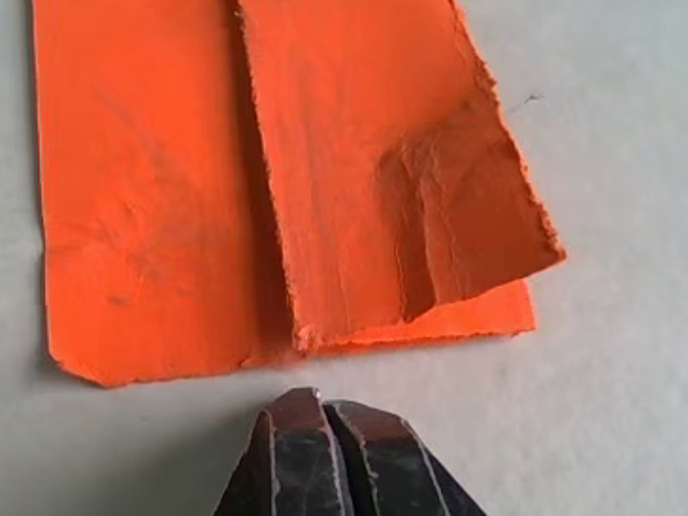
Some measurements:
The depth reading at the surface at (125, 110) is 12.3 centimeters.
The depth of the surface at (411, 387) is 10.9 centimeters.
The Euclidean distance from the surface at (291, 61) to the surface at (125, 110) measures 2.9 centimeters.
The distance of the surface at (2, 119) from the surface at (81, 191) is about 2.0 centimeters.
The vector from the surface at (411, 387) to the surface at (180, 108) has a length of 6.0 centimeters.
